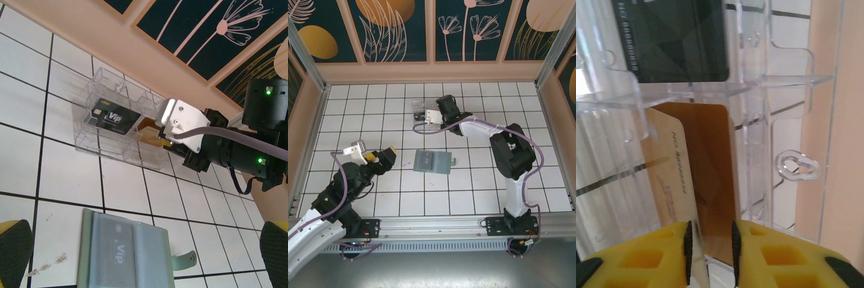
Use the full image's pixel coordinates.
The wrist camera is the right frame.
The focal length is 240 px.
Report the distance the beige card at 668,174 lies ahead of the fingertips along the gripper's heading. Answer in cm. approximately 2.6 cm
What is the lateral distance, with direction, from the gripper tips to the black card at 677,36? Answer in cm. 1.3 cm to the left
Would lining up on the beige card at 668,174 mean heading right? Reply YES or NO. NO
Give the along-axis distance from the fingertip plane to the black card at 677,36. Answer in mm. approximately 29 mm
